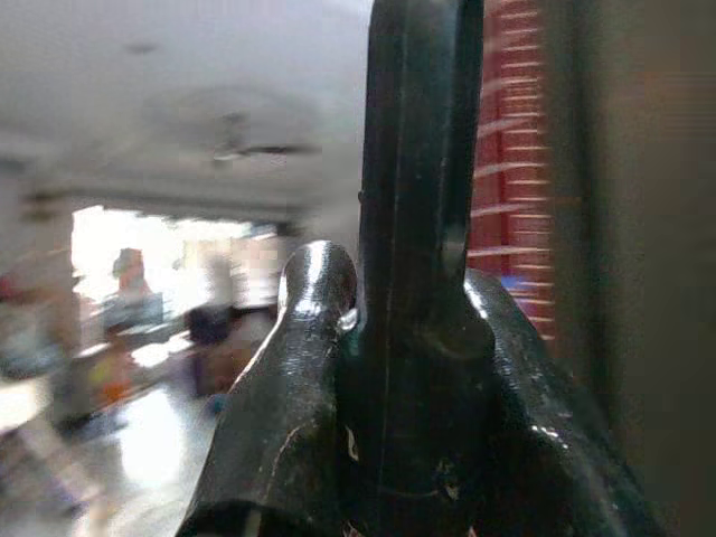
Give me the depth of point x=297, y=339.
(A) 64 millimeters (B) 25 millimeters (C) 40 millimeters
(A) 64 millimeters
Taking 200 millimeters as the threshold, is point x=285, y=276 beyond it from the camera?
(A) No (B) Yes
(A) No
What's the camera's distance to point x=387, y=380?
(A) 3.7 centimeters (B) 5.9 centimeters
(B) 5.9 centimeters
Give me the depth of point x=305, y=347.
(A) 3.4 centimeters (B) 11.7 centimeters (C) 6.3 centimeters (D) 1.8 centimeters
(C) 6.3 centimeters
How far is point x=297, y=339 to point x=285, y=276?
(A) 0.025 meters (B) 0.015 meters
(A) 0.025 meters
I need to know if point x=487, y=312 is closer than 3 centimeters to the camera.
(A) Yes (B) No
(B) No
